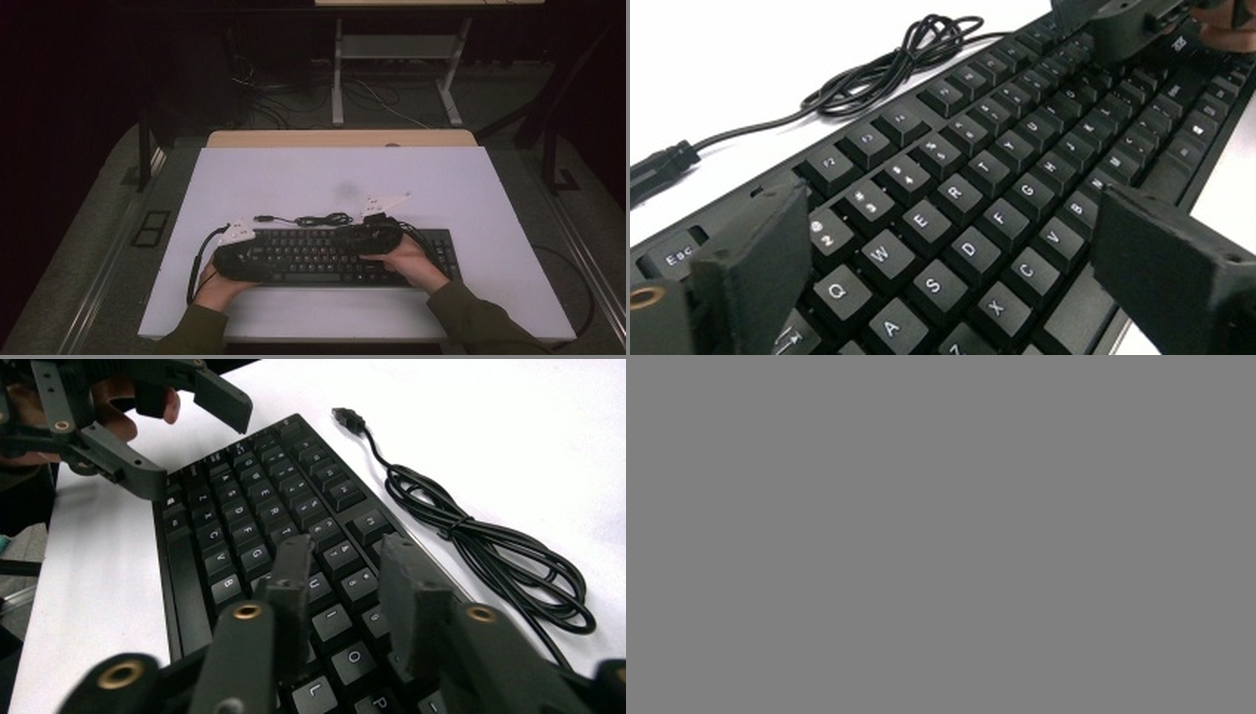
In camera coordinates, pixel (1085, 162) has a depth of 17.8 cm.
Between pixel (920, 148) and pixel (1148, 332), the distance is 10.1 cm.
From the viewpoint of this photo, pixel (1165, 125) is 20.6 cm away.
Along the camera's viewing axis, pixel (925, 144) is 15.9 cm out.
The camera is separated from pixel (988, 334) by 12.1 cm.
